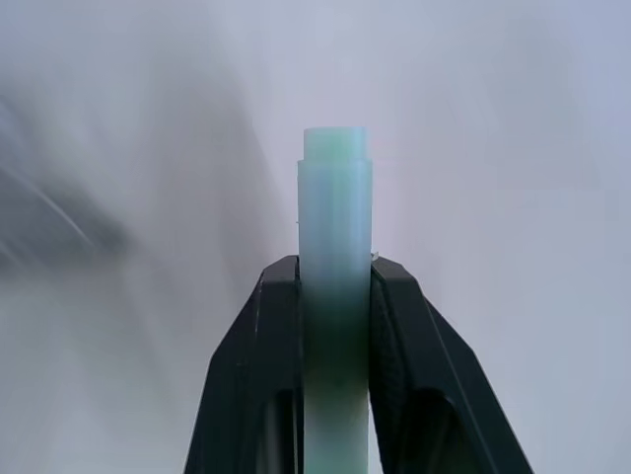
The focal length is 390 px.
Prompt: please estimate depth for the spot at (x=359, y=291)
(in cm)
Response: 7.8

Prompt: What is the depth value of the marker located at (x=335, y=286)? (in cm)
Response: 7.7

Prompt: Estimate how far the marker located at (x=335, y=286) lies from the spot at (x=297, y=350) in the physical scene. (in cm)
Response: 2.0

